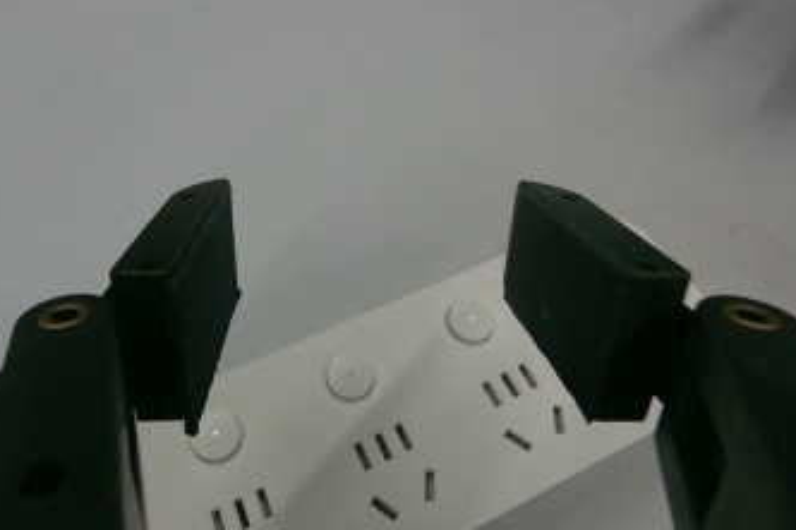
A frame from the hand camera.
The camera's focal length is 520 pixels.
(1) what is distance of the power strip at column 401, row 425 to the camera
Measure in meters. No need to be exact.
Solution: 0.15 m
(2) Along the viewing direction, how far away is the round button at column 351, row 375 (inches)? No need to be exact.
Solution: 6 in
